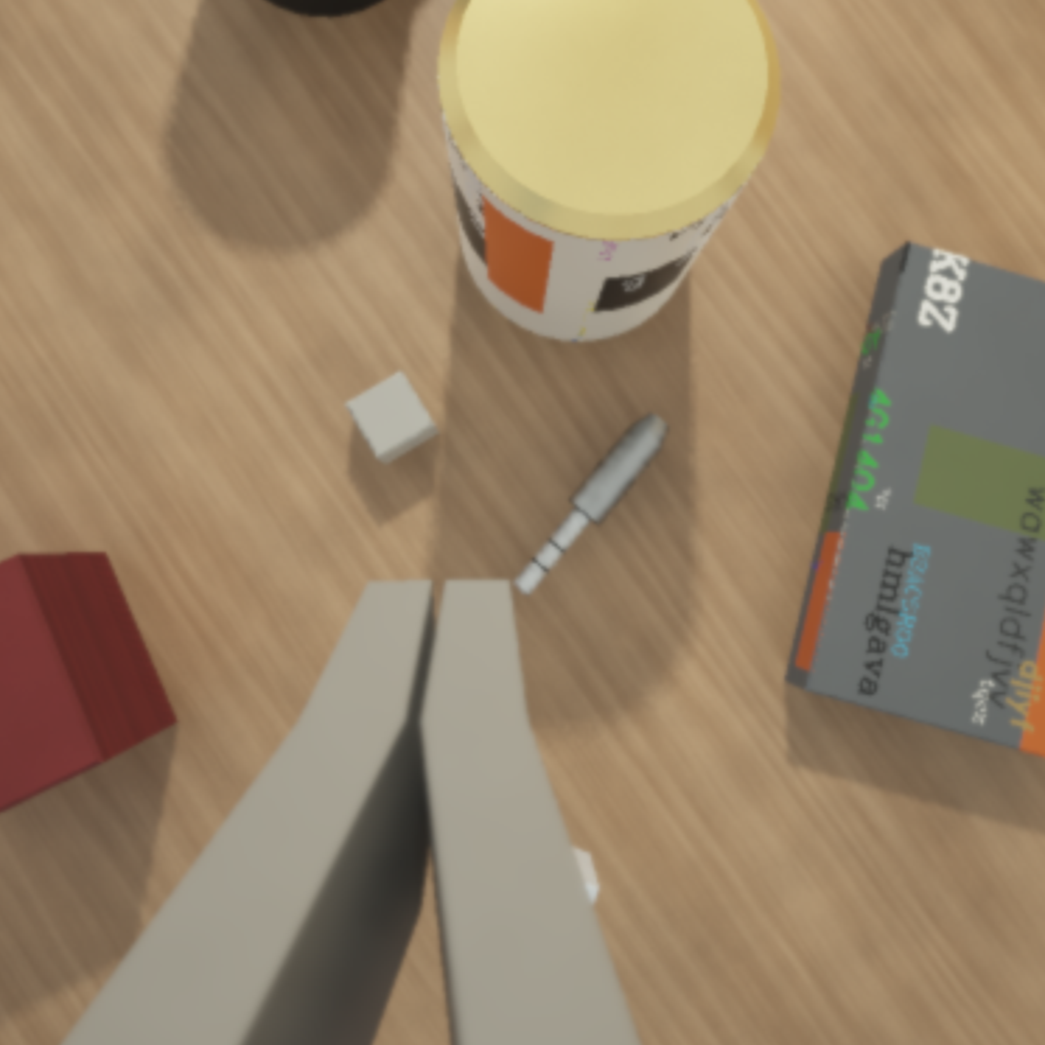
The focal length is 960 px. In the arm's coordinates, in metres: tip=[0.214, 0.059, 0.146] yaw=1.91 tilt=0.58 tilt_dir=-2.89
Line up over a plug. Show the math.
Plug: pixel (600, 494)
Spot straight below the gripper: (487, 581)
Offset right in the picture ≈ 0.033 m
Offset up in the picture ≈ 0.025 m
Picture right, in the arm's axes = (cos(yaw), sin(yaw)) = (cos(1.91), sin(1.91)) = (-0.333, 0.943)
Picture up, in the arm's axes = (-sin(yaw), cos(yaw)) = (-0.943, -0.333)
Move = offset right * picture right + offset up * picture up = 0.033 * (-0.333, 0.943) + 0.025 * (-0.943, -0.333) = (-0.035, 0.023) m
Goal = tip + move = (0.214, 0.059) + (-0.035, 0.023) = (0.179, 0.082) m
Length of the move = sqrt((-0.035)^2 + 0.023^2) = 0.042 m
Lined up already (within 0.02 m)? 0.042 >= 0.02, so no
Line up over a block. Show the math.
Block: pixel (390, 418)
Spot straight below the gripper: (487, 581)
Offset right in the picture ≈ -0.028 m
Offset up in the picture ≈ 0.047 m
Picture right, in the arm's axes = (cos(yaw), sin(yaw)) = (cos(1.91), sin(1.91)) = (-0.333, 0.943)
Picture up, in the arm's axes = (-sin(yaw), cos(yaw)) = (-0.943, -0.333)
Move = offset right * picture right + offset up * picture up = -0.028 * (-0.333, 0.943) + 0.047 * (-0.943, -0.333) = (-0.035, -0.042) m
Goal = tip + move = (0.214, 0.059) + (-0.035, -0.042) = (0.179, 0.017) m
Length of the move = sqrt((-0.035)^2 + (-0.042)^2) = 0.055 m
Lined up already (within 0.02 m)? 0.055 >= 0.02, so no
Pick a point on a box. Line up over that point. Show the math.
Box: pixel (976, 502)
Spot straight below the gripper: (487, 581)
Offset right in the picture ≈ 0.144 m
Offset up in the picture ≈ 0.021 m
Picture right, in the arm's axes = (cos(yaw), sin(yaw)) = (cos(1.91), sin(1.91)) = (-0.333, 0.943)
Picture up, in the arm's axes = (-sin(yaw), cos(yaw)) = (-0.943, -0.333)
Move = offset right * picture right + offset up * picture up = 0.144 * (-0.333, 0.943) + 0.021 * (-0.943, -0.333) = (-0.068, 0.129) m
Goal = tip + move = (0.214, 0.059) + (-0.068, 0.129) = (0.146, 0.188) m
Length of the move = sqrt((-0.068)^2 + 0.129^2) = 0.146 m
Lined up already (within 0.02 m)? 0.146 >= 0.02, so no
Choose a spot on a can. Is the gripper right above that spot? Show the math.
Can: pixel (600, 119)
Spot straight below the gripper: (487, 581)
Offset right in the picture ≈ 0.025 m
Offset up in the picture ≈ 0.098 m
Picture right, in the arm's axes = (cos(yaw), sin(yaw)) = (cos(1.91), sin(1.91)) = (-0.333, 0.943)
Picture up, in the arm's axes = (-sin(yaw), cos(yaw)) = (-0.943, -0.333)
Move = offset right * picture right + offset up * picture up = 0.025 * (-0.333, 0.943) + 0.098 * (-0.943, -0.333) = (-0.101, -0.009) m
Goal = tip + move = (0.214, 0.059) + (-0.101, -0.009) = (0.113, 0.050) m
Length of the move = sqrt((-0.101)^2 + (-0.009)^2) = 0.101 m
Lined up (within 0.02 m)? 0.101 >= 0.02, so no
